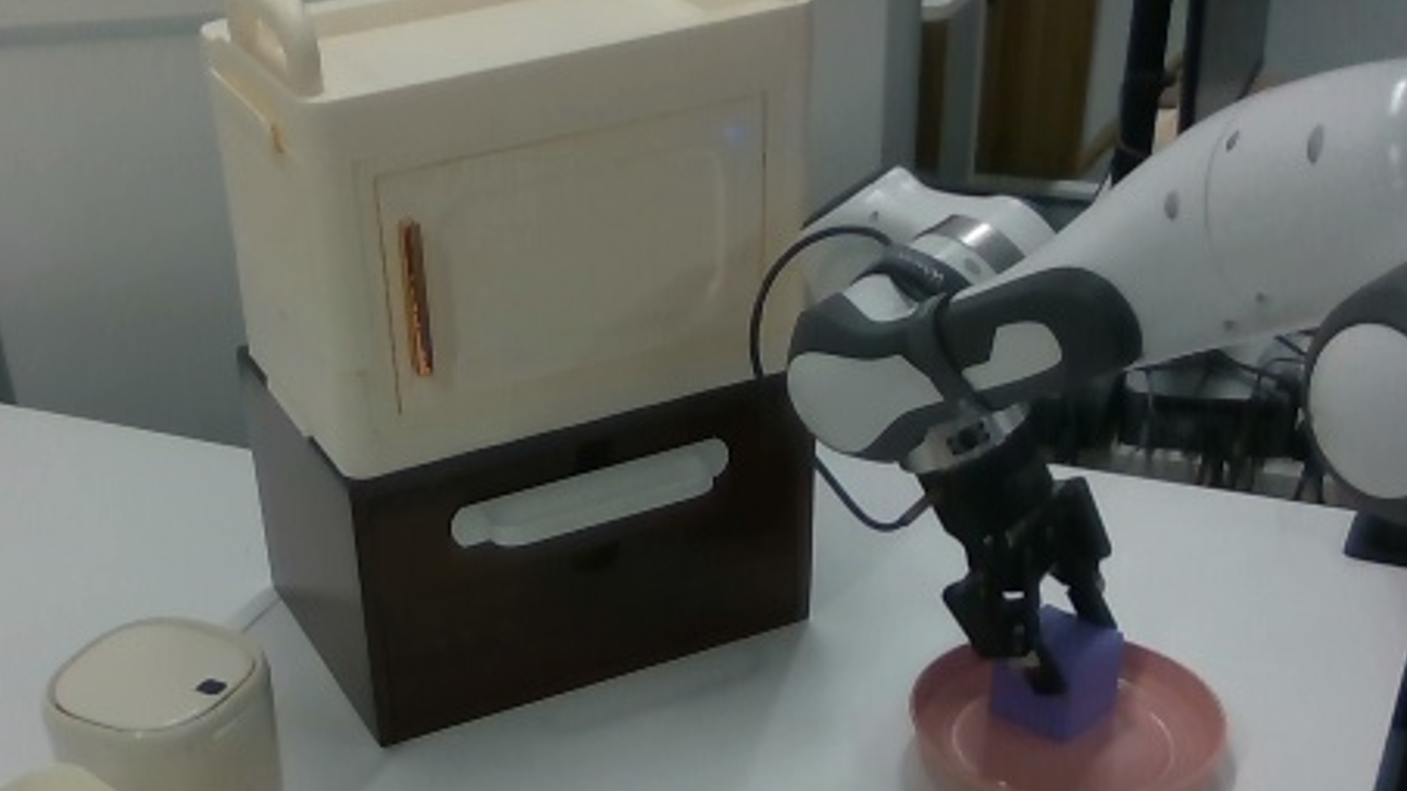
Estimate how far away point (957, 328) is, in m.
0.965
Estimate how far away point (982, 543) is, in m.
1.212
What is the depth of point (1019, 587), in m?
1.226
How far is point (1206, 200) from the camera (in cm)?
84.1
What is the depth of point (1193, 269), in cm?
85.9
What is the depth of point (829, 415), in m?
1.070
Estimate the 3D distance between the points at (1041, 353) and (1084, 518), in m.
0.366
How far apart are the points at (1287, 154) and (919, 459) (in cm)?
41.1
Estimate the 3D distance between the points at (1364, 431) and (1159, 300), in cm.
18.3
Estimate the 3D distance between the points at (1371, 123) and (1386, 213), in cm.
3.7
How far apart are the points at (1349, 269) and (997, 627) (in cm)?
44.2
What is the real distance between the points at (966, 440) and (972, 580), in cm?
9.6
